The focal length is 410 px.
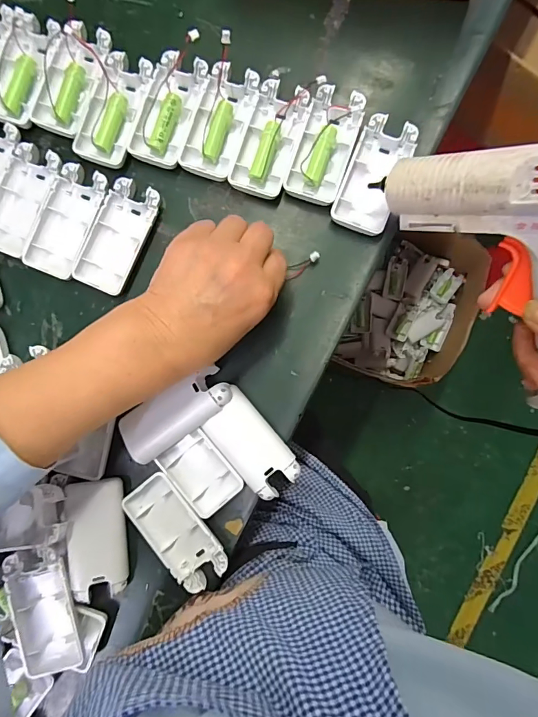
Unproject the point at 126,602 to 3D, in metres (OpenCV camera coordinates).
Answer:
(-0.120, 0.205, 0.341)

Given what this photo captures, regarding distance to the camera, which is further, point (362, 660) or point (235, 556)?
point (235, 556)

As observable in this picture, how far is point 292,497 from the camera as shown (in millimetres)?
439

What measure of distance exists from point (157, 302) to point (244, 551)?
0.254 m

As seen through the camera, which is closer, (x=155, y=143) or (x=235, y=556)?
(x=155, y=143)

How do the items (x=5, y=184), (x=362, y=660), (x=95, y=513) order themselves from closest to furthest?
(x=362, y=660) → (x=95, y=513) → (x=5, y=184)

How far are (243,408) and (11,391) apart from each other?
0.168m

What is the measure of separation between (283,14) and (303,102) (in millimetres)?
94

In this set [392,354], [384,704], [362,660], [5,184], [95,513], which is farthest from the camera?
[392,354]

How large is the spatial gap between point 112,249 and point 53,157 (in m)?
0.093

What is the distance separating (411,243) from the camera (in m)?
0.913

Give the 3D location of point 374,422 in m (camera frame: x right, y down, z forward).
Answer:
(0.274, 0.167, 1.055)

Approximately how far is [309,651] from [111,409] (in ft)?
0.605

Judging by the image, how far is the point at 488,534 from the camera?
1.020 metres

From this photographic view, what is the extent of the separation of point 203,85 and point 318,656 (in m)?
0.429

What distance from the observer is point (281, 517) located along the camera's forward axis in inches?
16.75

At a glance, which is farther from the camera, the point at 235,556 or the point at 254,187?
the point at 235,556

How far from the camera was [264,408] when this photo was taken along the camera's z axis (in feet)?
1.125

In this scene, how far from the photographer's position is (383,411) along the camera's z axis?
1.053m

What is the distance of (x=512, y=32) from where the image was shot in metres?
0.613

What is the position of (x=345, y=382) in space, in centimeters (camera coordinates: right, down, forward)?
(19.4, 6.1, 103.8)

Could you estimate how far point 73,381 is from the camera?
0.799 feet

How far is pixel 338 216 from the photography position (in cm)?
33.8
